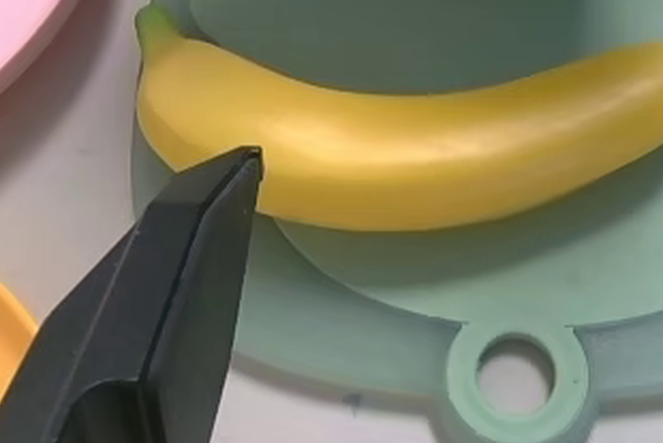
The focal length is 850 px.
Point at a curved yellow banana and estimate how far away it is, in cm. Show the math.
Location: (358, 161)
Edge pixels: (138, 111), (659, 144)
Size in pixels = √((659 − 138)² + (144 − 111)²) = 522 px
Real size ≈ 12.5 cm
Depth = focal length × real size ÷ size in pixels = 850 × 12.5 ÷ 522 = 20.4 cm
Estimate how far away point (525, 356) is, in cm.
19.9
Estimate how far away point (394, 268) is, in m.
0.21
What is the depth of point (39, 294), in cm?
21.7
